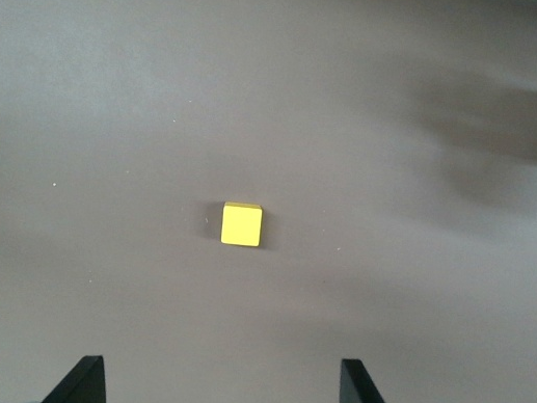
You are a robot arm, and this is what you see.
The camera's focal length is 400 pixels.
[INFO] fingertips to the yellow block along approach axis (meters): 0.36
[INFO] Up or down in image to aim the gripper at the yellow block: up
